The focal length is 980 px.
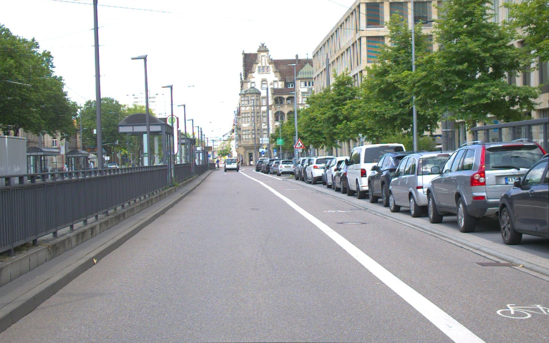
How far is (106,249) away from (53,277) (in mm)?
3682

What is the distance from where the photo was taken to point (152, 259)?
14.4 meters

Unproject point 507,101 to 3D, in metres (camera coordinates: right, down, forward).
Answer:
(8.57, -2.41, 35.76)

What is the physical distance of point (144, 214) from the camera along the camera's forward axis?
79.8 ft

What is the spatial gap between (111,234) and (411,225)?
773cm

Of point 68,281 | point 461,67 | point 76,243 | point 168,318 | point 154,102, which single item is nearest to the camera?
point 168,318

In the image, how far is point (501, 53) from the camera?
37.3m

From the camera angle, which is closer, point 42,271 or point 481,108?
point 42,271

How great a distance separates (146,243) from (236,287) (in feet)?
20.5

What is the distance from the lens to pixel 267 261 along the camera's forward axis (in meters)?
14.1

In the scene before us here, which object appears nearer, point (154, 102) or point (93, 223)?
point (93, 223)

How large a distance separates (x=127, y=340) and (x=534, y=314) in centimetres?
387

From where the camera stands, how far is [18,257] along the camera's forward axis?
11138mm

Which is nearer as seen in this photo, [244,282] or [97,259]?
[244,282]

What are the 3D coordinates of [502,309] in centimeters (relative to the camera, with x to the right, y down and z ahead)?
(225, 137, 956)

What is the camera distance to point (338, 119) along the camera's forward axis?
73.4 m

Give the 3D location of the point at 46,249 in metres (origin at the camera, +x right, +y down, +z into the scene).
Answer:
(-2.87, 1.03, 12.44)

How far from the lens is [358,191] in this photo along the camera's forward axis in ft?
125

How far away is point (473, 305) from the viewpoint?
9739 millimetres

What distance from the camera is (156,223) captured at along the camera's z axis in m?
22.3

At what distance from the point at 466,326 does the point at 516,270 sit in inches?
192

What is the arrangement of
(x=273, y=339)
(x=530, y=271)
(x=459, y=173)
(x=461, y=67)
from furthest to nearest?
(x=461, y=67) > (x=459, y=173) > (x=530, y=271) > (x=273, y=339)

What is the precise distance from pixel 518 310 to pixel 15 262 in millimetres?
5366
